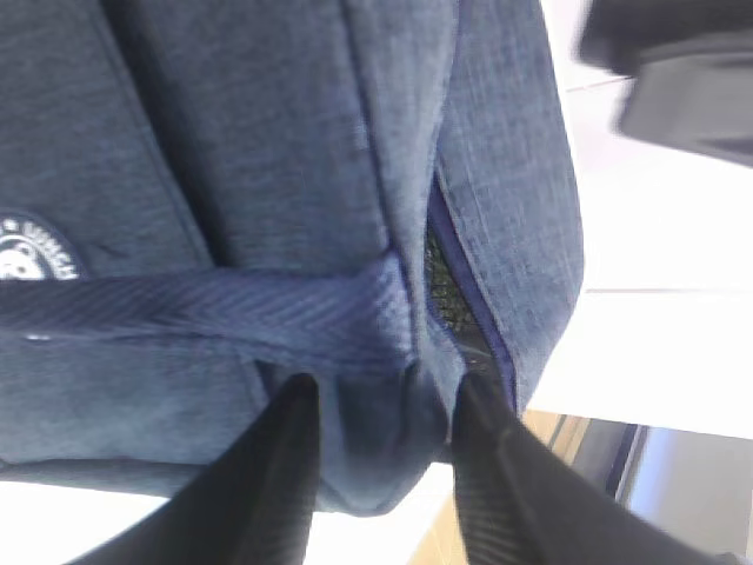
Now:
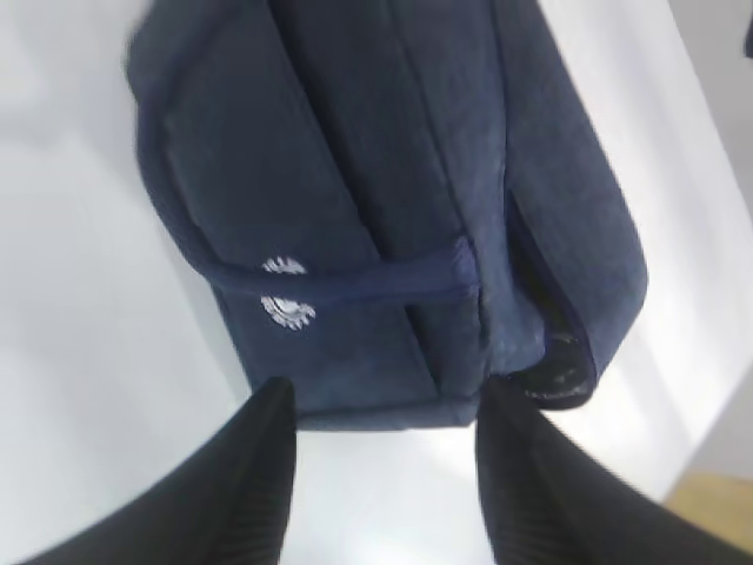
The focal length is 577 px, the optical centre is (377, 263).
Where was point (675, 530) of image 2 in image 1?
on the gripper
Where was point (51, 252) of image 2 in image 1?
out of view
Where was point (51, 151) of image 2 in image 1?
out of view
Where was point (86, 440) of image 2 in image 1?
out of view
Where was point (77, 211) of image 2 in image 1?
out of view
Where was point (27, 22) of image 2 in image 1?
out of view
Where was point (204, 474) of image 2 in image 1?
on the gripper
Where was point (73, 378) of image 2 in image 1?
out of view
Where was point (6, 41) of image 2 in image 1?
out of view
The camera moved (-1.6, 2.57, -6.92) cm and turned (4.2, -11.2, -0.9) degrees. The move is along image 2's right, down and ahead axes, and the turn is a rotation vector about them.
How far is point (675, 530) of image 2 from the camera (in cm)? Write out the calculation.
Same point in image 1: it moves with the camera, so can't triangulate
Depth by eye ~ 6.8 cm
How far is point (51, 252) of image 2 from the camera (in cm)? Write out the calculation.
Same point in image 1: out of view, so can't triangulate
Depth by eye ~ 25.3 cm
